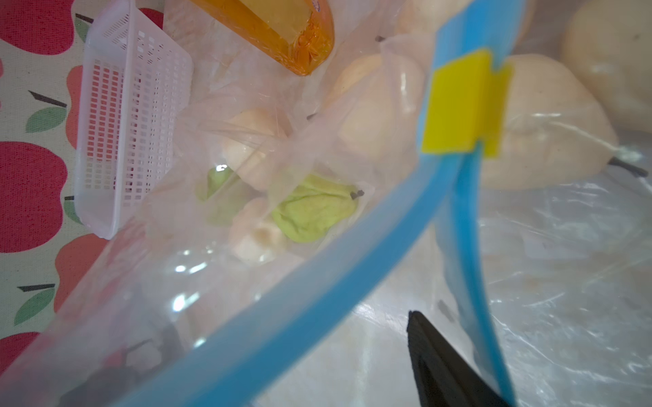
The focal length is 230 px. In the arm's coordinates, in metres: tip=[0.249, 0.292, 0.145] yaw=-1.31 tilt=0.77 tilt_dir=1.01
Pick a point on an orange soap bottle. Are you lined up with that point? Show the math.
Orange soap bottle: at (288, 27)
Where the gripper would land if lowered vertically: (410, 266)
Gap right in the picture ≈ -0.093 m
Gap up in the picture ≈ 0.210 m
Picture right, in the arm's axes = (cos(yaw), sin(yaw)) = (cos(-1.31), sin(-1.31)) = (0.258, -0.966)
Picture up, in the arm's axes = (-sin(yaw), cos(yaw)) = (0.966, 0.258)
Move = gap right × picture right + gap up × picture up = -0.093 × (0.258, -0.966) + 0.210 × (0.966, 0.258) = (0.179, 0.144) m
New position = tip + move = (0.249, 0.292) + (0.179, 0.144) = (0.428, 0.436) m
Distance to move = √(0.179² + 0.144²) = 0.230 m
Lined up (within 0.02 m)? 0.230 ≥ 0.02, so no
